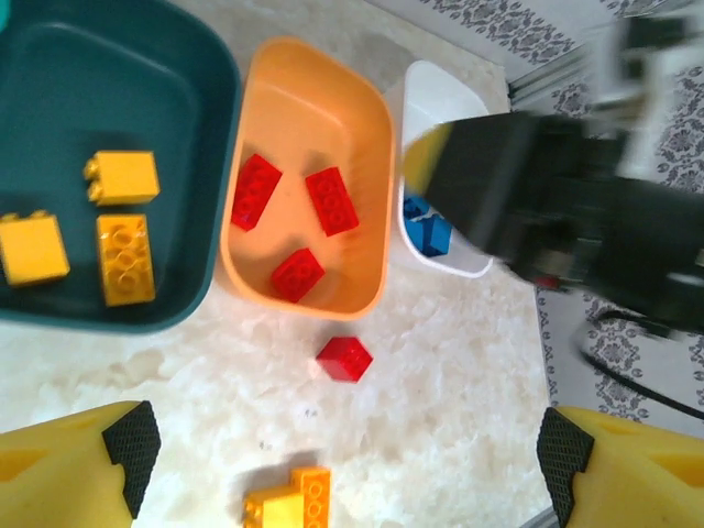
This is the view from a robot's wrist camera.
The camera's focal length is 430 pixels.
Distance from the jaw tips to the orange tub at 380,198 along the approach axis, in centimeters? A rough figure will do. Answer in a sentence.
Projected onto the approach axis, the distance from the fingertips to the orange tub at 380,198 comes to 35 cm.
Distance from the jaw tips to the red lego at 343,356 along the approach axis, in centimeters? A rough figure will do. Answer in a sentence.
Projected onto the approach axis, the distance from the fingertips to the red lego at 343,356 comes to 26 cm.
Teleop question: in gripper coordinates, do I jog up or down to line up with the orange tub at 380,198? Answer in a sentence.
For pointing at the orange tub at 380,198, the required vertical shift in the end effector's frame is down.
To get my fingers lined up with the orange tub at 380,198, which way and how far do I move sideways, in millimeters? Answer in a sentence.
The lateral shift required before the jaws line up with the orange tub at 380,198 is 32 mm to the right.
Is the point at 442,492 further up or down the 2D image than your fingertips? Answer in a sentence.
The point at 442,492 is further down in the 2D image.
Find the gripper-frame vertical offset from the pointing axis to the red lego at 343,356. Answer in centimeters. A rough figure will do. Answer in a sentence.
For the arm to point straight at the red lego at 343,356, its up/down shift in the end effector's frame is 18 cm down.
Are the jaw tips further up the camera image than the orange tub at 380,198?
No.
